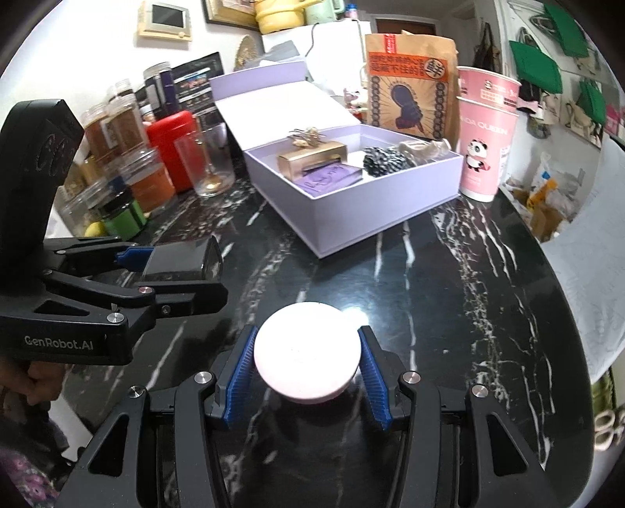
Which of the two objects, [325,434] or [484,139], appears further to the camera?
[484,139]

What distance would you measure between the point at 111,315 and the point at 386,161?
300 mm

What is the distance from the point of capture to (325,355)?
100 millimetres

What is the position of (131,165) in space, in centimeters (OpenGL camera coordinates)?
(-28.8, 16.5, -28.9)

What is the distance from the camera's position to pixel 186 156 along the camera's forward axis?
30.7 centimetres

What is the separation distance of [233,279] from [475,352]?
0.686ft

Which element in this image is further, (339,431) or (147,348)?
(147,348)

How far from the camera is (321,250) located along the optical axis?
0.21 m

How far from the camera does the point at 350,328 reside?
10.8cm

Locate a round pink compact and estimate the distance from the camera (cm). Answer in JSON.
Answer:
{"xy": [306, 351], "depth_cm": 10.2}

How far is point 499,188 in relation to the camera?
28.1cm

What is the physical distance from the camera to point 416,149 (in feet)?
0.82

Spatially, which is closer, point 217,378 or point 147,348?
point 217,378

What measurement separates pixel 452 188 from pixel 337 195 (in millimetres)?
179

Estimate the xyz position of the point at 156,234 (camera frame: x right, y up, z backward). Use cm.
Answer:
(-22.7, 4.8, -30.7)

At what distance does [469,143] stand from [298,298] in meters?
0.28

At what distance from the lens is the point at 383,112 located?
340mm

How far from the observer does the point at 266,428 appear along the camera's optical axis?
0.388 feet
